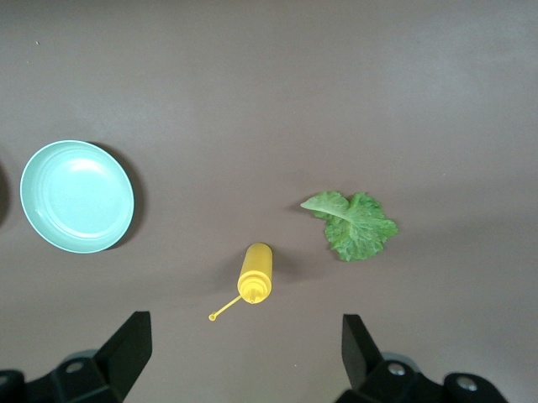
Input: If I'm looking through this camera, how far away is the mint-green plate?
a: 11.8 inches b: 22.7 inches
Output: b
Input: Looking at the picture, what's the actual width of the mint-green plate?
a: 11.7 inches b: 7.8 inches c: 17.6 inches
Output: b
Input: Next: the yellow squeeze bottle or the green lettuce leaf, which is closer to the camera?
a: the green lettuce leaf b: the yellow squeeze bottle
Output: b
